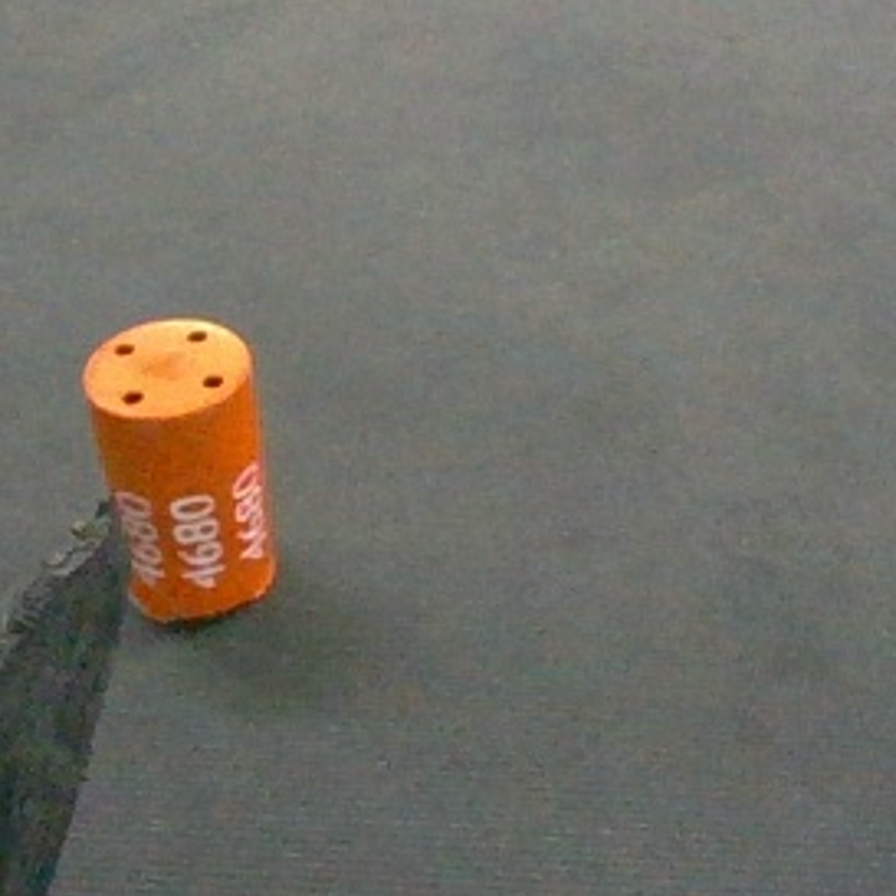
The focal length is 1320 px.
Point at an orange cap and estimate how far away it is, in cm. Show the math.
Position in the image: (182, 467)
Edges: (155, 320), (223, 614)
Size in the image = sqrt((223 - 155)^2 + (614 - 320)^2) = 302 px
Real size: about 8.7 cm
Depth = focal length * real size / size in the image = 1320 * 8.7 / 302 = 38.0 cm
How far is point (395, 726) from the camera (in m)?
0.354
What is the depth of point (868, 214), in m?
0.619
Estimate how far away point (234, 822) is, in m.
0.328
